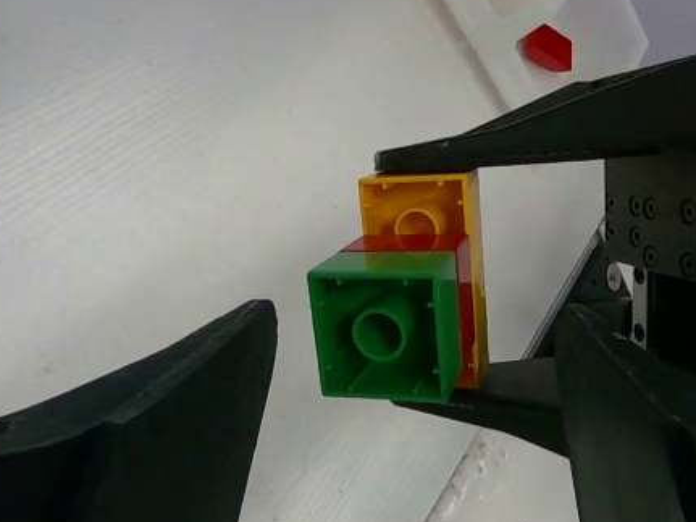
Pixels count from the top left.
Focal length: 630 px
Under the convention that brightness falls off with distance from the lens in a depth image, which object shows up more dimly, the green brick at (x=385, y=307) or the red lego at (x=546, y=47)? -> the red lego
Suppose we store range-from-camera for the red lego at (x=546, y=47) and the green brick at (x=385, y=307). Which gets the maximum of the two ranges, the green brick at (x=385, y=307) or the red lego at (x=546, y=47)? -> the red lego
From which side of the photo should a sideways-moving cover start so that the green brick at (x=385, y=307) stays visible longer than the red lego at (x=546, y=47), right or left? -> right
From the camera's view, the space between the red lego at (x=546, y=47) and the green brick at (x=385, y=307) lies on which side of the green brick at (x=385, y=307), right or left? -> right
